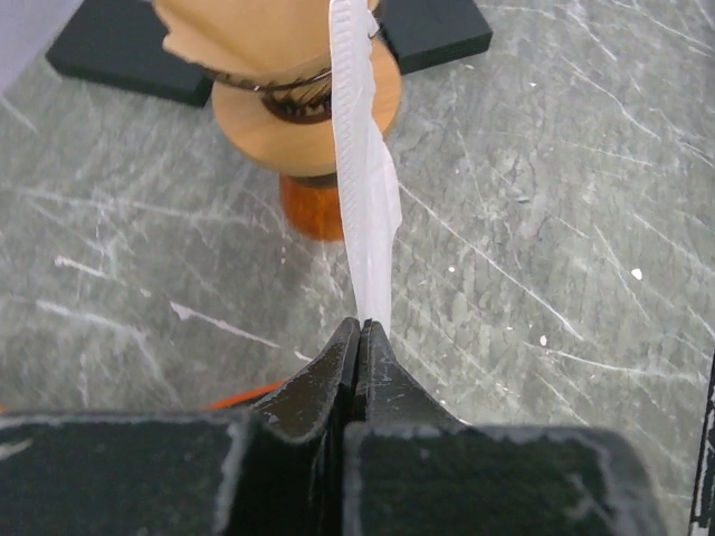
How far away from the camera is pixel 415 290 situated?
406 millimetres

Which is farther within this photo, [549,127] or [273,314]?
[549,127]

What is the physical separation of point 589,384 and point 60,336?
0.428 meters

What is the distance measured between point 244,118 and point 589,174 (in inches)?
12.59

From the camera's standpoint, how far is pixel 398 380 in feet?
0.308

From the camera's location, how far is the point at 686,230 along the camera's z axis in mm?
416

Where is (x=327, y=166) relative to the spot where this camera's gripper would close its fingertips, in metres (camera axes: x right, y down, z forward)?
(-0.020, -0.079, 0.144)

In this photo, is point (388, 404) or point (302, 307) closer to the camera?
point (388, 404)

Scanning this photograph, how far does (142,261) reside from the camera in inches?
16.76

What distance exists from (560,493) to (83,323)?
1.465ft

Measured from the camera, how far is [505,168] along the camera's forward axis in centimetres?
44.8

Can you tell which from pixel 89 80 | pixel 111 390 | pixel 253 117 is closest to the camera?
pixel 253 117

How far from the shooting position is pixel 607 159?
0.447 m

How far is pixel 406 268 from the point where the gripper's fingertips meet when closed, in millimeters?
268

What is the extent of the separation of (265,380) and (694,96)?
50.2cm

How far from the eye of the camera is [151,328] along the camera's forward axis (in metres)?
0.403

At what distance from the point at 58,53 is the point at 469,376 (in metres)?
0.495

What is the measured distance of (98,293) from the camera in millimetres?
417

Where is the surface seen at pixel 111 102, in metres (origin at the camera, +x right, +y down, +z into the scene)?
(-0.245, -0.166, 0.493)

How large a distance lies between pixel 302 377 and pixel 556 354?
0.336 m

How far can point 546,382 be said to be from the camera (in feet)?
1.222

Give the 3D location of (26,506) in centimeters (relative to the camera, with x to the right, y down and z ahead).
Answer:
(-2.1, 1.5, 3.2)

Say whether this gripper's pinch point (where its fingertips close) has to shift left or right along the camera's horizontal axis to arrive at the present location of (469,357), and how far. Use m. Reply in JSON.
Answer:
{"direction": "right", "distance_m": 0.088}

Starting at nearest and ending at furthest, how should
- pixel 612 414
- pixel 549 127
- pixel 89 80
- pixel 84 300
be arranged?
pixel 612 414
pixel 84 300
pixel 549 127
pixel 89 80

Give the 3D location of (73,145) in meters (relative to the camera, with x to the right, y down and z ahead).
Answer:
(-0.271, -0.117, 0.474)

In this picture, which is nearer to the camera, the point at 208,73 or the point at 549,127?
the point at 208,73

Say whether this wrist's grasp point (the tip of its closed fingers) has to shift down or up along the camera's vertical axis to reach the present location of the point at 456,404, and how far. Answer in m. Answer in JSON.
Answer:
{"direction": "down", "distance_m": 0.088}
